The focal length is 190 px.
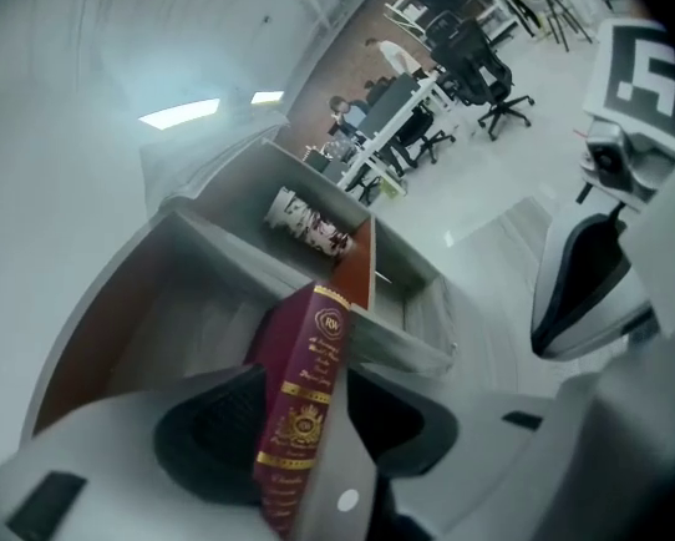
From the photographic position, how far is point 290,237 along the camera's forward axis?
409 mm

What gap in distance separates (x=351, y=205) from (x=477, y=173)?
1855mm

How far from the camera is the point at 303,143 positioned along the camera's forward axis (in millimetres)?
4075

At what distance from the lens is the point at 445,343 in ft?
1.289

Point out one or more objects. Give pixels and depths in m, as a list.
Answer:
- book (304, 378): 0.113 m

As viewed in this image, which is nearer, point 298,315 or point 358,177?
point 298,315

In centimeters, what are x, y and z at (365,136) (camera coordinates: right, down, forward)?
(35.2, -151.7, 189.1)

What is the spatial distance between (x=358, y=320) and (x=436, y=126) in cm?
355.2

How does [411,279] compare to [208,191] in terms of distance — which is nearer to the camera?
[208,191]

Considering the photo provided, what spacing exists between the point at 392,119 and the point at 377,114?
0.553ft

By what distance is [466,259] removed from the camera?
17.84 inches

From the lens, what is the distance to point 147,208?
128mm

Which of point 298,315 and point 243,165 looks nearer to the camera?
point 298,315

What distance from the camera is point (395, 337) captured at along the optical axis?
27.6 centimetres

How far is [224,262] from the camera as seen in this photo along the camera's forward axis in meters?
0.195

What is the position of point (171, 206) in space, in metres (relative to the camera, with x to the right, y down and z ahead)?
(-0.164, -0.066, 0.140)

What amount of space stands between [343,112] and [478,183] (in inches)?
70.12

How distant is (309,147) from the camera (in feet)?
6.799
